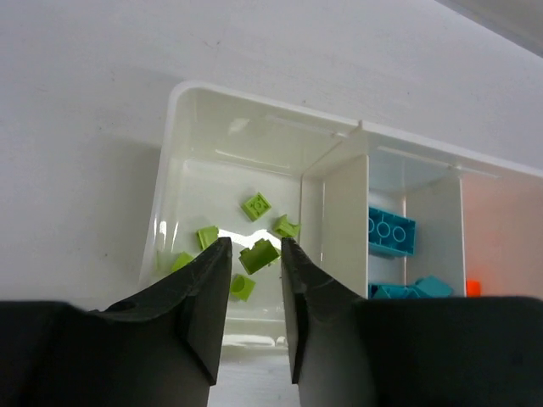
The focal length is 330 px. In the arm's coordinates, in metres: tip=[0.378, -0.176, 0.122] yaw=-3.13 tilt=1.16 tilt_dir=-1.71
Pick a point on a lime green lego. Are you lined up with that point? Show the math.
Lime green lego: pixel (257, 205)
Where the gripper would land if lowered straight down: (258, 245)
Gap right in the picture: about 0.029 m
Gap up in the picture: about 0.046 m
Picture right, in the arm's axes = (cos(yaw), sin(yaw)) = (cos(-3.13), sin(-3.13)) = (-1.000, -0.012)
Picture up, in the arm's axes = (-sin(yaw), cos(yaw)) = (0.012, -1.000)
Move = gap right * picture right + gap up * picture up = 0.029 * (-1.000, -0.012) + 0.046 * (0.012, -1.000) = (-0.028, -0.046) m
Goal = tip + move = (0.378, -0.176) + (-0.028, -0.046) = (0.350, -0.222) m
Distance to move = sqrt((-0.028)^2 + (-0.046)^2) = 0.054 m
Lined up (within 0.02 m)? 0.054 >= 0.02, so no
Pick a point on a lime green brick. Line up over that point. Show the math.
Lime green brick: pixel (183, 256)
Where the gripper would land if lowered straight down: (258, 245)
Gap right in the picture: about -0.026 m
Gap up in the picture: about 0.003 m
Picture right, in the arm's axes = (cos(yaw), sin(yaw)) = (cos(-3.13), sin(-3.13)) = (-1.000, -0.012)
Picture up, in the arm's axes = (-sin(yaw), cos(yaw)) = (0.012, -1.000)
Move = gap right * picture right + gap up * picture up = -0.026 * (-1.000, -0.012) + 0.003 * (0.012, -1.000) = (0.026, -0.003) m
Goal = tip + move = (0.378, -0.176) + (0.026, -0.003) = (0.404, -0.179) m
Distance to move = sqrt(0.026^2 + (-0.003)^2) = 0.026 m
Lined up before moving (within 0.02 m)? 0.026 >= 0.02, so no
